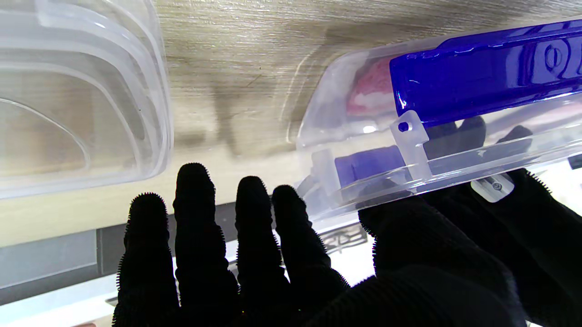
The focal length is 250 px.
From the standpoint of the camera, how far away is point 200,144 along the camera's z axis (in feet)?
0.568

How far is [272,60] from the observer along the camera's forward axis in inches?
4.24

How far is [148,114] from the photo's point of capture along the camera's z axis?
122 millimetres

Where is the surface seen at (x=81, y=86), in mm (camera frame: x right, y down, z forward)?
(-77, -30, 94)

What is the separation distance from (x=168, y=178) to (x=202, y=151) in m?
0.063

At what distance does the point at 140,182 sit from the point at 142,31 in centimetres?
17.0

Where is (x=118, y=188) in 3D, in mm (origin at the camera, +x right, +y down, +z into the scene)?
(-145, 21, 219)

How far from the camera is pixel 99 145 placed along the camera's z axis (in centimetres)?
13.8

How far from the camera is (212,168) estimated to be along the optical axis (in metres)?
0.232

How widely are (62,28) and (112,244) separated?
396 millimetres

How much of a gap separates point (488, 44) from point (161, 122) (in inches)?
6.20

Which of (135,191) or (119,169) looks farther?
(135,191)

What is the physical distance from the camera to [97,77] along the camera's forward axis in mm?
91

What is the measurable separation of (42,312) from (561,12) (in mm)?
567

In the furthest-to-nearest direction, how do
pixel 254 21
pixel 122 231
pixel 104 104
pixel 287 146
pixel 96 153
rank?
pixel 122 231, pixel 287 146, pixel 96 153, pixel 104 104, pixel 254 21

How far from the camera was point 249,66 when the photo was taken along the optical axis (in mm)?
108

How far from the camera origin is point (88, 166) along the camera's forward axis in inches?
6.34

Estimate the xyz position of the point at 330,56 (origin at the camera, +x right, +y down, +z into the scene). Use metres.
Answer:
(0.022, -0.051, 0.116)

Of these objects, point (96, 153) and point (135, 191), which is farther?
point (135, 191)

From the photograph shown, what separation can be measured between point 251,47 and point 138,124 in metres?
0.074

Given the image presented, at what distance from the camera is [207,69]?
10.3cm

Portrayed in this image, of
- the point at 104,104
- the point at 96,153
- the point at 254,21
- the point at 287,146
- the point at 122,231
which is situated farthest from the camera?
the point at 122,231

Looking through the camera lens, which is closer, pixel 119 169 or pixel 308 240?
pixel 308 240
